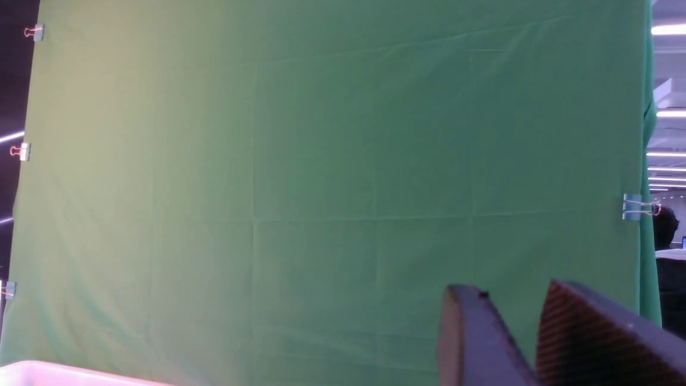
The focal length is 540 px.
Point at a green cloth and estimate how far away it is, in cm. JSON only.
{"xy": [310, 165], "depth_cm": 80.9}
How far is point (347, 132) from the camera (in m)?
0.80
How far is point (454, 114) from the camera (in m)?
0.76
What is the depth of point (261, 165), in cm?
83.3
